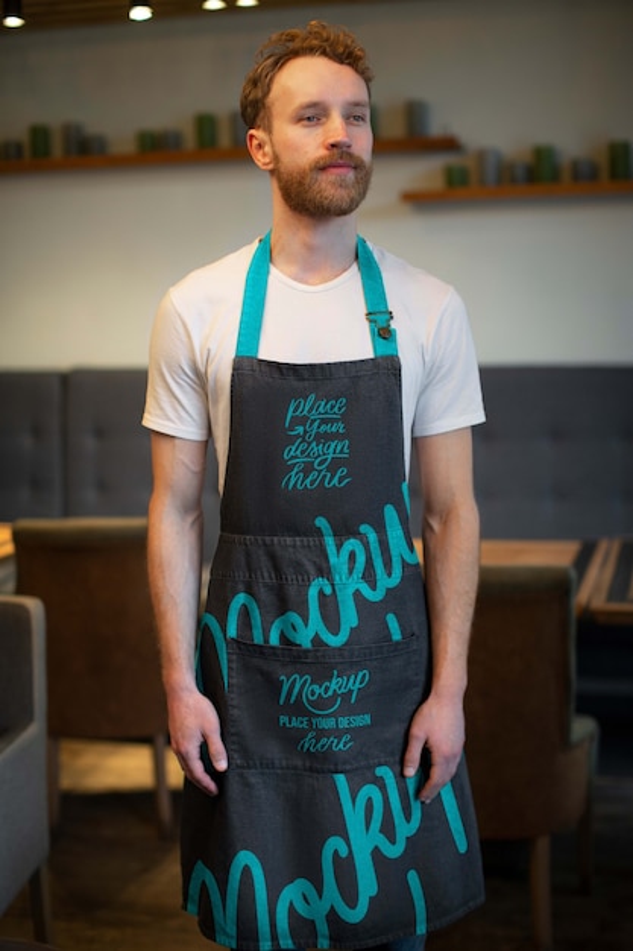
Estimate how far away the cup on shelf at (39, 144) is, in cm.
494.1
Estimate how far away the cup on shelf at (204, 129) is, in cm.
476.6
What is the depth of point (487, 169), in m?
4.488
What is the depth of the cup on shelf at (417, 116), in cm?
453.5
